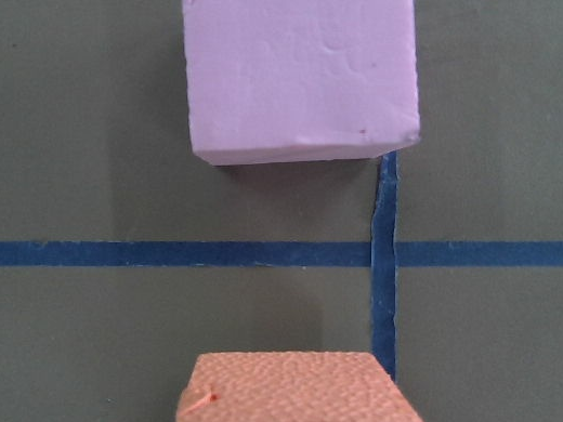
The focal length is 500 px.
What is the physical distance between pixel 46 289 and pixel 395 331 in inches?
5.39

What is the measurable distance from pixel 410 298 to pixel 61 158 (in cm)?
14.6

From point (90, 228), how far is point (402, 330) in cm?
12.7

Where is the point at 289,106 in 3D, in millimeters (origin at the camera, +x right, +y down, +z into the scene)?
(2, -28, 136)

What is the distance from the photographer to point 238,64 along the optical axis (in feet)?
0.442

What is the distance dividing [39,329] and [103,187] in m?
0.061

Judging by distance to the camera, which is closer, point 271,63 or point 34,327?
point 271,63

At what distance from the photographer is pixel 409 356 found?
7.83 inches

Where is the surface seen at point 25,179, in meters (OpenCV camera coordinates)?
(-0.099, -0.012, 0.190)

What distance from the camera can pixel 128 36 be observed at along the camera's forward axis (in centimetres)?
19.0

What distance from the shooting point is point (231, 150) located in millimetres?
137

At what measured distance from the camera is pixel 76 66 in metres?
0.190

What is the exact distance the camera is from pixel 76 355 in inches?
7.56

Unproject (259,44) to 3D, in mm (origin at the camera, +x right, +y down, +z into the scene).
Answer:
(-6, -45, 135)

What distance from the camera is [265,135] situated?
13.6 cm

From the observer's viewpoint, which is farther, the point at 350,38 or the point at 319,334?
the point at 319,334

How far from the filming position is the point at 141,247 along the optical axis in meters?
0.192

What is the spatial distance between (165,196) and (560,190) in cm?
15.3

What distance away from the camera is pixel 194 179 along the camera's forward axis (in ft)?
0.633

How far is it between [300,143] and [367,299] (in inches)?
3.36

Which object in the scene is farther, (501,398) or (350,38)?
(501,398)
